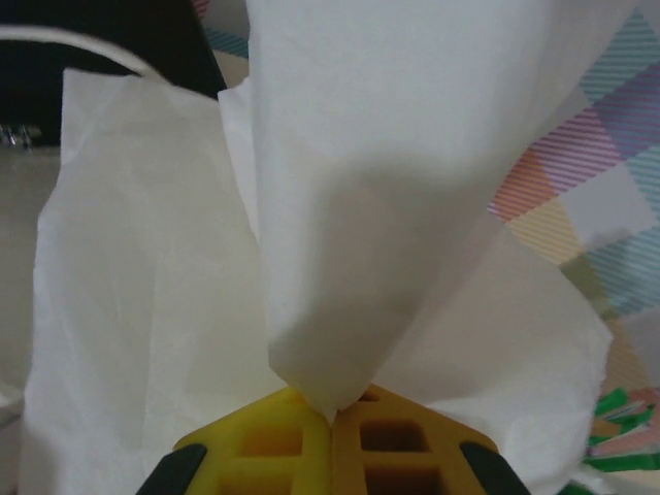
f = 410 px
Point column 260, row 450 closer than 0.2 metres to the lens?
yep
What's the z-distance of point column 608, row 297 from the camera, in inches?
20.2 inches
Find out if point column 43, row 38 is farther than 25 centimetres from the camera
yep
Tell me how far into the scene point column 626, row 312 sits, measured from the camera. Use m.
0.498 metres
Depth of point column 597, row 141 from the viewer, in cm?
52.1 centimetres
